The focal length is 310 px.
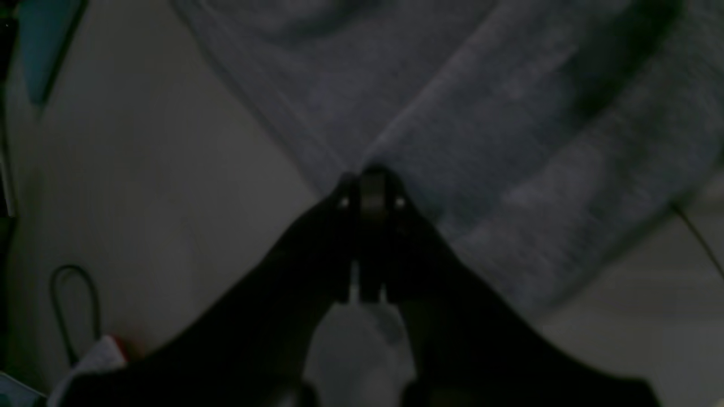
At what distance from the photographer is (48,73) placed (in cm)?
36.0

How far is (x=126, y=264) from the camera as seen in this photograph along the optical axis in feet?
0.967

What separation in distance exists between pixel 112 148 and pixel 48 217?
173 mm

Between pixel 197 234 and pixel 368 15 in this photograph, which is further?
pixel 197 234

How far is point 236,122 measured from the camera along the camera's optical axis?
223 millimetres

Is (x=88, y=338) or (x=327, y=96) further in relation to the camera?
(x=88, y=338)

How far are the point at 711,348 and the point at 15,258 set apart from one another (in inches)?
27.83

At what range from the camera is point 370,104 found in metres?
0.179

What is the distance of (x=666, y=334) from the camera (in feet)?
0.408

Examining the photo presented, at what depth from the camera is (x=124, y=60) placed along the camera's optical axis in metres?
0.288

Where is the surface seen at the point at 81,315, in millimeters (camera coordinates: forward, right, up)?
(338, -320, -121)

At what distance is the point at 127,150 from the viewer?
0.290 meters

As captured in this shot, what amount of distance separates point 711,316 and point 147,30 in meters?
0.415

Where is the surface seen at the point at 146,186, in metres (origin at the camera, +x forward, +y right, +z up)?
(0.278, -0.202, 0.019)

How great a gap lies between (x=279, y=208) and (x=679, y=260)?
20.7 cm

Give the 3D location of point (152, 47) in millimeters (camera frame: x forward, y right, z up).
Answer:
(266, -189, 139)

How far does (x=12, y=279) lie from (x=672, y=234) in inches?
28.16

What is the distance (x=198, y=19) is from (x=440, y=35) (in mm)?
190

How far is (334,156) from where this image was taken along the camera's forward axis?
7.46 inches

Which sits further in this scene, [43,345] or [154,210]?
[43,345]

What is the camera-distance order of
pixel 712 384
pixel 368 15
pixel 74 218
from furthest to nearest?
pixel 74 218
pixel 368 15
pixel 712 384

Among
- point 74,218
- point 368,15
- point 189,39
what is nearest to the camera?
point 368,15

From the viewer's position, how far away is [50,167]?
0.367 metres
